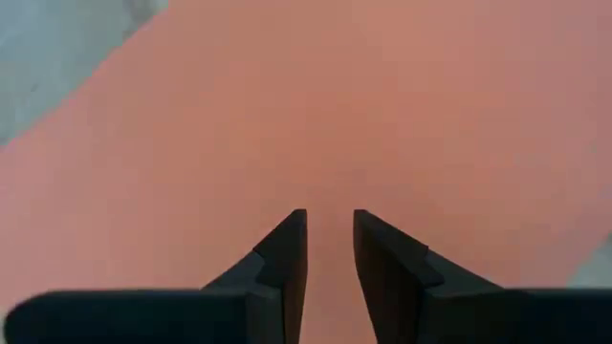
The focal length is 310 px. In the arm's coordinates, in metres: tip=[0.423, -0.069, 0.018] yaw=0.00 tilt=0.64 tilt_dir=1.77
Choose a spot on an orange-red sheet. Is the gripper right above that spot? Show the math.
Orange-red sheet: at (329, 191)
Spot straight below the gripper: (339, 231)
Offset right in the image ~ -0.004 m
Offset up in the image ~ 0.018 m
Image right, in the arm's axes = (cos(yaw), sin(yaw)) = (cos(0.00), sin(0.00)) = (1.000, 0.000)
Image up, in the arm's axes = (-sin(yaw), cos(yaw)) = (0.000, 1.000)
Move = offset right * image right + offset up * image up = -0.004 * (1.000, 0.000) + 0.018 * (0.000, 1.000) = (-0.004, 0.018) m
Goal = tip + move = (0.423, -0.069) + (-0.004, 0.018) = (0.419, -0.051) m
Length of the move = sqrt((-0.004)**2 + 0.018**2) = 0.018 m
Lined up (within 0.02 m)? 0.018 < 0.02, so yes
